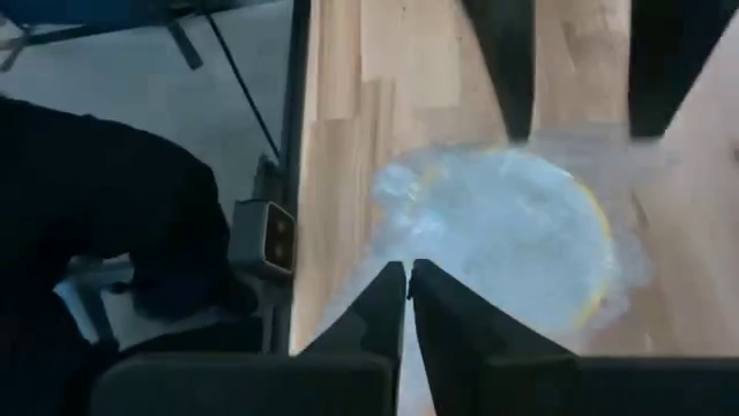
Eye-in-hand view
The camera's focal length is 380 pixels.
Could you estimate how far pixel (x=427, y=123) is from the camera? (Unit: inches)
12.2 inches.
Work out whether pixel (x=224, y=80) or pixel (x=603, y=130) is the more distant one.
Pixel (x=224, y=80).
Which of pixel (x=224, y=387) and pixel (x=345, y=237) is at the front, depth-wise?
Pixel (x=224, y=387).
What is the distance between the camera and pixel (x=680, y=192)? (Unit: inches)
9.8 inches.
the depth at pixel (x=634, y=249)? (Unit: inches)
9.5 inches.
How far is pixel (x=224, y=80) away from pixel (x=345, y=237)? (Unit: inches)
55.3 inches.
